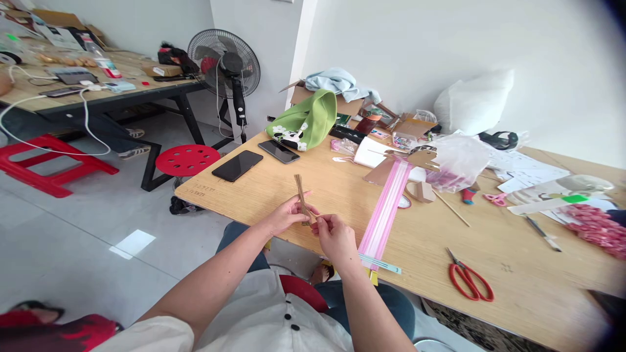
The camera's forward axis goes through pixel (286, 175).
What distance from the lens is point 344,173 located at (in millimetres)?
539

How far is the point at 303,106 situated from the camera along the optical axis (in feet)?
1.920

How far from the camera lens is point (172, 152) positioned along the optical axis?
89.3 cm

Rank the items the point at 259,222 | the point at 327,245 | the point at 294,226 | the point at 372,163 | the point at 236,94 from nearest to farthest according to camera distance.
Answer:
the point at 327,245
the point at 259,222
the point at 294,226
the point at 372,163
the point at 236,94

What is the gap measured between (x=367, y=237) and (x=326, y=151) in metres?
0.427

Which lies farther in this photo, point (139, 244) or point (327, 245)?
point (139, 244)

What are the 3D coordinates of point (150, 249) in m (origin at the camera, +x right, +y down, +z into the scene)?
(-0.834, 0.604, 0.940)

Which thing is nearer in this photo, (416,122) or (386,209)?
(386,209)

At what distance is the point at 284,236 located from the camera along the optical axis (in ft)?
1.142

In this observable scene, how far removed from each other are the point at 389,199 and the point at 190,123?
1.373m

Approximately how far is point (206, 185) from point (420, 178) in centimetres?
72.8

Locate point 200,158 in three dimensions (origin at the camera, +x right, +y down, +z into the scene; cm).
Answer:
(-48.9, -13.0, 88.2)

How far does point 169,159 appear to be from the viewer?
849 millimetres

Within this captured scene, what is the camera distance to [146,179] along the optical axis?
1111 millimetres

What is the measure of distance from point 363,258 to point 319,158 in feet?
1.362

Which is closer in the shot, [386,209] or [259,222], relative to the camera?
[259,222]

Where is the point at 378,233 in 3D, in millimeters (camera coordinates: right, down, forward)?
(213, 176, 350)

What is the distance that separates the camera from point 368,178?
52.4 cm

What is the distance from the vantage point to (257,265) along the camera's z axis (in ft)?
1.571

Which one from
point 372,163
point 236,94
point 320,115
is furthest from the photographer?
point 236,94

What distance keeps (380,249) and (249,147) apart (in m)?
0.536

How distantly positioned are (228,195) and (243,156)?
1634 millimetres

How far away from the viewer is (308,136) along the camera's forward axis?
564 millimetres
